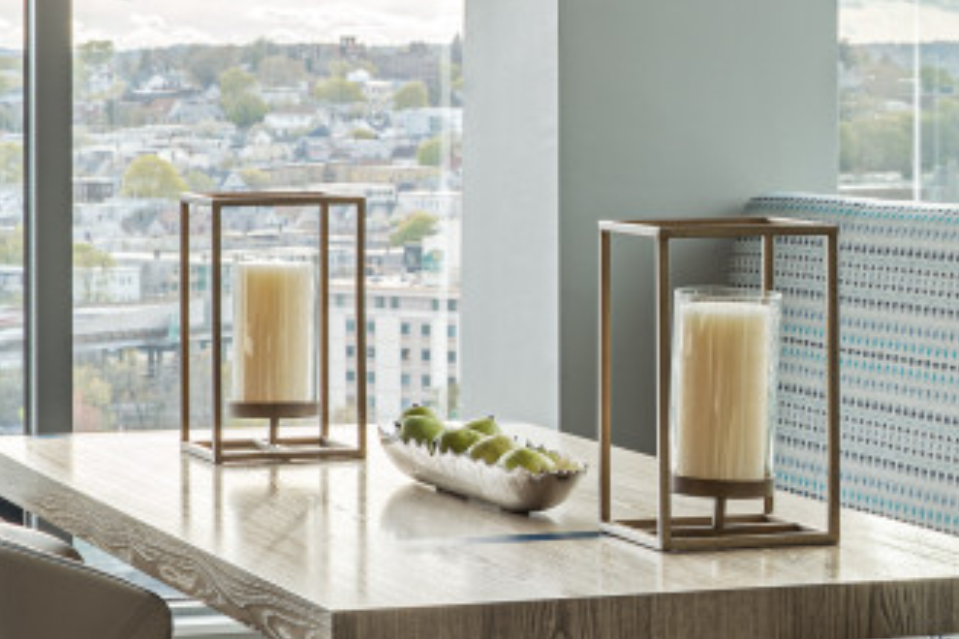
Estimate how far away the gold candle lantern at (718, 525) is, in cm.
312.7
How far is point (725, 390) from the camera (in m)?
3.115
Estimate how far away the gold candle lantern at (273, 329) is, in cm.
378.1
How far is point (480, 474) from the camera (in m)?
3.416
